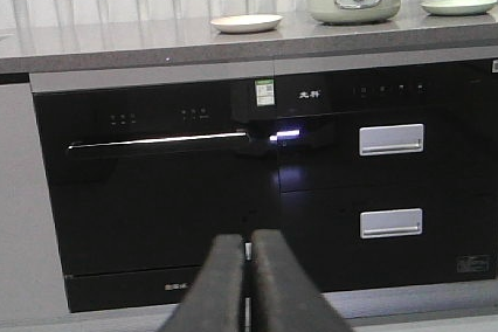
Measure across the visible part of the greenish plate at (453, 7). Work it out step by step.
Real size ~ 18.1 cm
Endpoints: (422, 7), (493, 7)
Size in pixels = 493 - 422 = 71 px
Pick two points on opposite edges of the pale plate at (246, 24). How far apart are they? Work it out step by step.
Real size ~ 17.9 cm
Endpoints: (213, 26), (281, 22)
Size in pixels = sqrt((281 - 213)**2 + (26 - 22)**2) = 68 px
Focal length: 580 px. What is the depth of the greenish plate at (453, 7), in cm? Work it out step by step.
Depth = focal length * real size / size in pixels = 580 * 18.1 / 71 = 147.9 cm
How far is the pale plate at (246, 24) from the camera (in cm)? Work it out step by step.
Depth = focal length * real size / size in pixels = 580 * 17.9 / 68 = 152.7 cm
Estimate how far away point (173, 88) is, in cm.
141.6
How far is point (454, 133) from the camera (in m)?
1.486
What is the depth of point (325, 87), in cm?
143.4
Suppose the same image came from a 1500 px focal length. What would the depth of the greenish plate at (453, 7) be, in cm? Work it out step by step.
Depth = focal length * real size / size in pixels = 1500 * 18.1 / 71 = 382.4 cm
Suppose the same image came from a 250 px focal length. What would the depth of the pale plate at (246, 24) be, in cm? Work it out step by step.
Depth = focal length * real size / size in pixels = 250 * 17.9 / 68 = 65.8 cm
